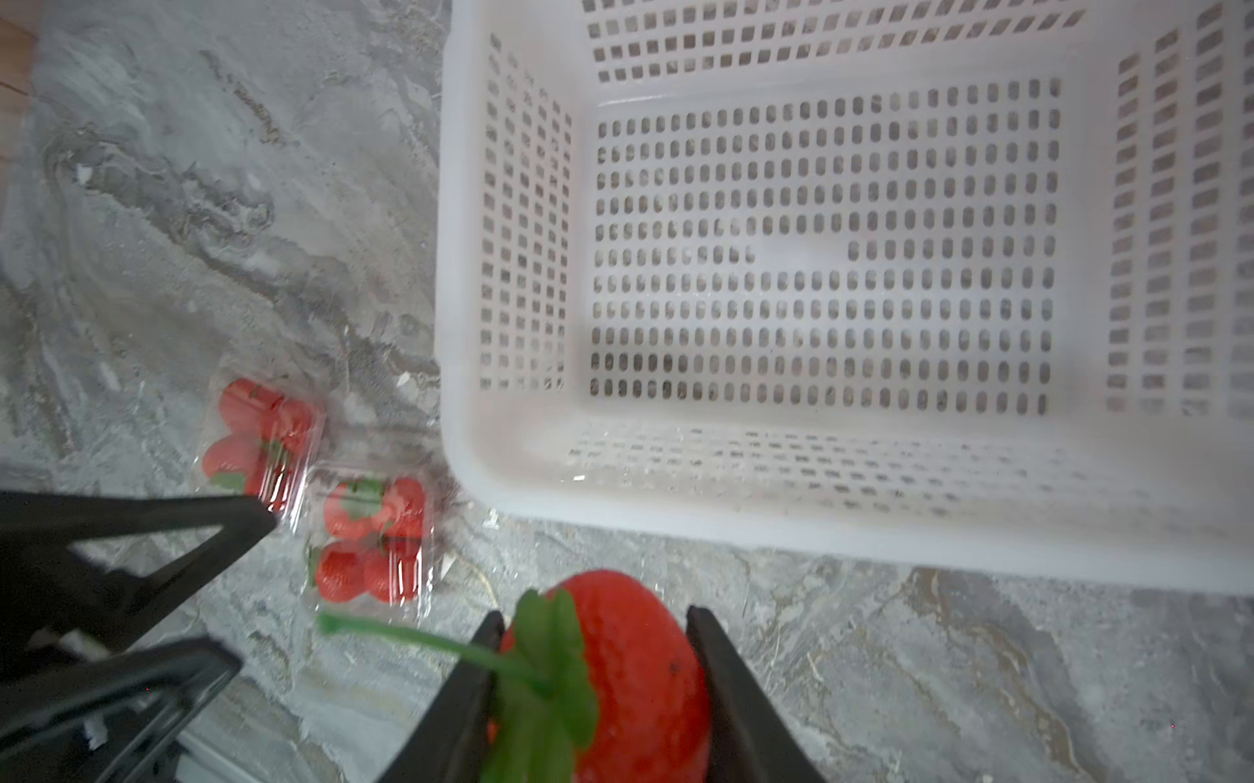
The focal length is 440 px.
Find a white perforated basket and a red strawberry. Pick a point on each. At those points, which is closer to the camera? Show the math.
White perforated basket: pixel (846, 254), depth ≈ 26.3 cm
Red strawberry: pixel (337, 575), depth ≈ 30.1 cm
Compare the depths: 26.3 < 30.1
Closer: white perforated basket
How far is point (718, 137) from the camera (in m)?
0.279
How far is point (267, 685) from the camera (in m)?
0.355
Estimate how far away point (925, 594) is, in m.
0.254
